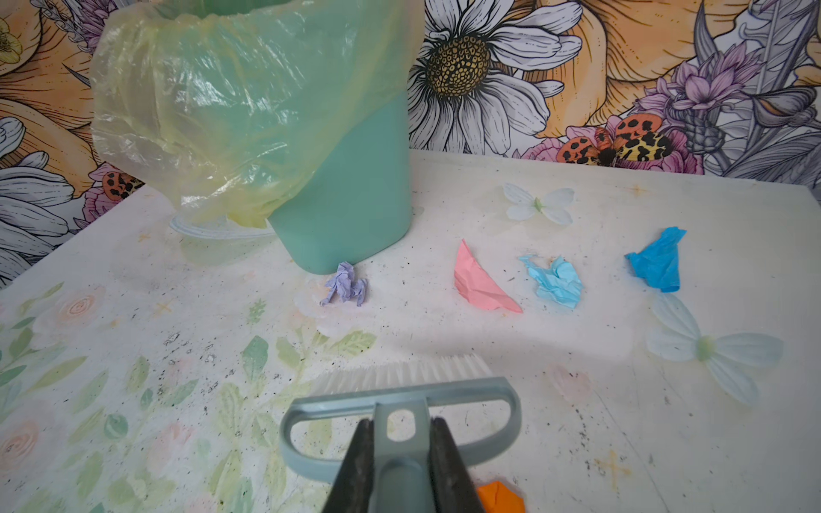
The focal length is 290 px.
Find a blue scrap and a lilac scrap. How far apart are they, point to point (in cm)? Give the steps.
Blue scrap: at (654, 264), depth ≈ 33.4 cm
Lilac scrap: at (340, 284), depth ≈ 35.0 cm
Offset across the image ≈ 37.0 cm
Depth offset = 35.0 - 33.4 = 1.6 cm
Total distance = √(offset across the image² + depth offset²) = √(37.0² + 1.6²) = 37.0 cm
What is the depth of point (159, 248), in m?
0.471
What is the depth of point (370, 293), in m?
0.367
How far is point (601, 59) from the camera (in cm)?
39.2
